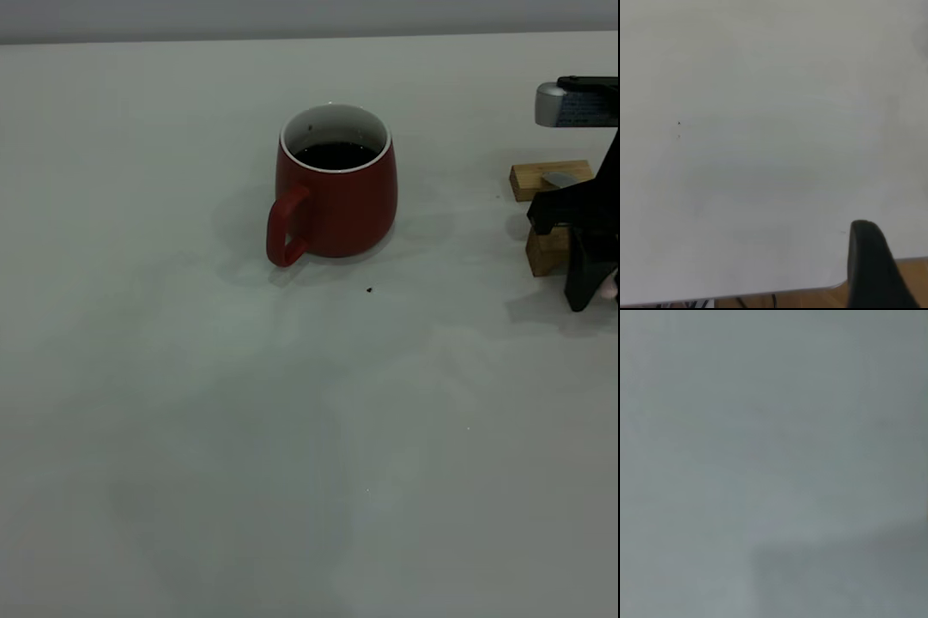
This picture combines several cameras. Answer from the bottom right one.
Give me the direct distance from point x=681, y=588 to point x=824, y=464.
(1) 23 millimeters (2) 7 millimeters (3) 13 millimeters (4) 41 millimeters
4
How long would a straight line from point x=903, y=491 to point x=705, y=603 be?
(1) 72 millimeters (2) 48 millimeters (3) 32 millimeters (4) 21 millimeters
2
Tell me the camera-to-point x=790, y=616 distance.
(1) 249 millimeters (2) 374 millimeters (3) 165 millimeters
3
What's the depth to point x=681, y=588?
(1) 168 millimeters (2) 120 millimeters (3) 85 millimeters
1
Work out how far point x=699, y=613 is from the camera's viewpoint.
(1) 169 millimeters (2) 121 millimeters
1
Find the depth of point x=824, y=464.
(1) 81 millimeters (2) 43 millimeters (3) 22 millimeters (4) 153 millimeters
4
